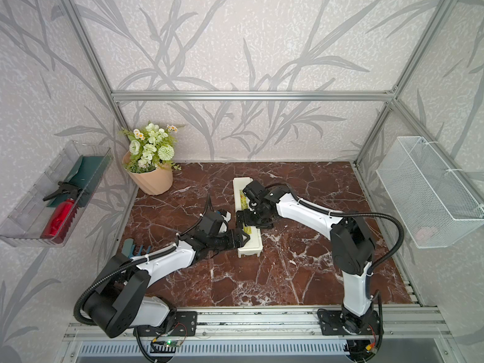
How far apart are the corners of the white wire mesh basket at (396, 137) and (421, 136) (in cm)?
9.3
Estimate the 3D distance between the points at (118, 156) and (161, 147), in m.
0.304
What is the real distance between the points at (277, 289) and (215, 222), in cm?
36.0
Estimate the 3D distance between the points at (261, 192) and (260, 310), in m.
0.414
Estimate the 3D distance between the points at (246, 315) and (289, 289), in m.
0.176
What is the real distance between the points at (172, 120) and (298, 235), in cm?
77.7
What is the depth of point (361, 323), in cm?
63.3
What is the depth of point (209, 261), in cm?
89.2
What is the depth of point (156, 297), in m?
0.669
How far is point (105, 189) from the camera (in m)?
0.962
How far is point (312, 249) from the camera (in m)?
0.920
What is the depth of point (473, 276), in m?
0.660
